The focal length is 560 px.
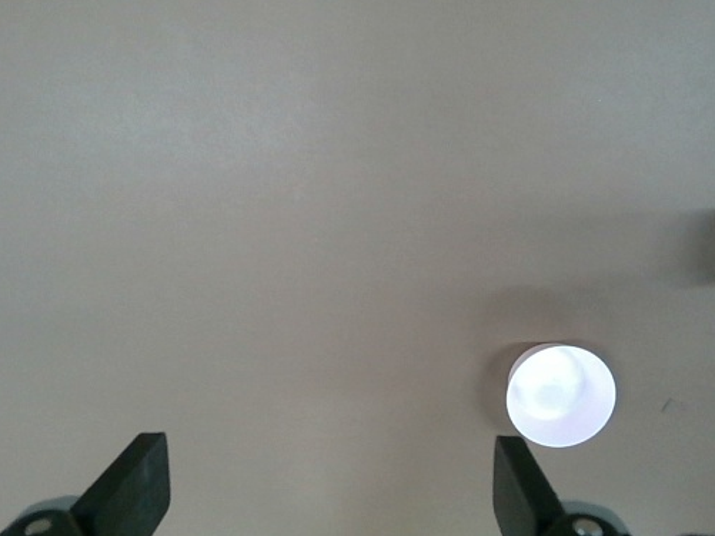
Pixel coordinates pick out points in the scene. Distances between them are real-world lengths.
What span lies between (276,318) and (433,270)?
0.188 m

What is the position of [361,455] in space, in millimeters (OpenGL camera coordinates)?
(5, -226, -668)

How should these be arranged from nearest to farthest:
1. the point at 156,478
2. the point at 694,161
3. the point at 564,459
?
the point at 156,478
the point at 694,161
the point at 564,459

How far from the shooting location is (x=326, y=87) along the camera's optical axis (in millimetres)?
585

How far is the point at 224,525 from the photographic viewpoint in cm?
69.6

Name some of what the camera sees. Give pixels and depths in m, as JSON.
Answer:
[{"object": "bright white disc", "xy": [561, 395], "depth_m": 0.633}]

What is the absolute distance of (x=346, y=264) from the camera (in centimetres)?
62.2

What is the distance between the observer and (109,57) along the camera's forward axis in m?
0.590

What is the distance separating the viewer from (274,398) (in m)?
0.658

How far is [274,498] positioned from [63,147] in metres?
0.480

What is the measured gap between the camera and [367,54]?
22.67 inches

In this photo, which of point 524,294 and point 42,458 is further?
point 42,458

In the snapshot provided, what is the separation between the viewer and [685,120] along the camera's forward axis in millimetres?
571

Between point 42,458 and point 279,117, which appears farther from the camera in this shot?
point 42,458

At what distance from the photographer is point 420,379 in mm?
645

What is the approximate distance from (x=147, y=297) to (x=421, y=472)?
38.5 centimetres

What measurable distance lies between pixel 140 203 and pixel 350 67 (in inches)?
10.87

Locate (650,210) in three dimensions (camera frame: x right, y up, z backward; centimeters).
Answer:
(31.8, 6.3, -59.2)
